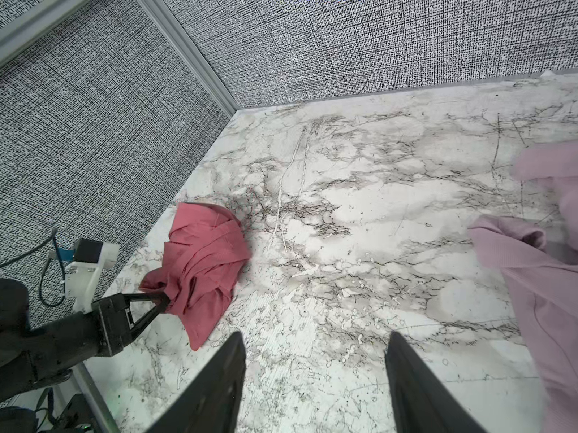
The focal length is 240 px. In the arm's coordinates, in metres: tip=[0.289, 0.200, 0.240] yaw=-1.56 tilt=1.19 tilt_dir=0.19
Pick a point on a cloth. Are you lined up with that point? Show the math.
Cloth: at (205, 251)
Spot straight below the gripper: (403, 390)
Gap right in the image ≈ -0.265 m
Gap up in the image ≈ 0.180 m
Image right, in the arm's axes = (cos(yaw), sin(yaw)) = (cos(-1.56), sin(-1.56)) = (0.011, -1.000)
Image up, in the arm's axes = (-sin(yaw), cos(yaw)) = (1.000, 0.011)
Move = gap right * image right + gap up * image up = -0.265 * (0.011, -1.000) + 0.180 * (1.000, 0.011) = (0.177, 0.267) m
Goal = tip + move = (0.289, 0.200) + (0.177, 0.267) = (0.466, 0.467) m
Length of the move = sqrt(0.177^2 + 0.267^2) = 0.320 m
Lined up (within 0.02 m)? 0.320 >= 0.02, so no
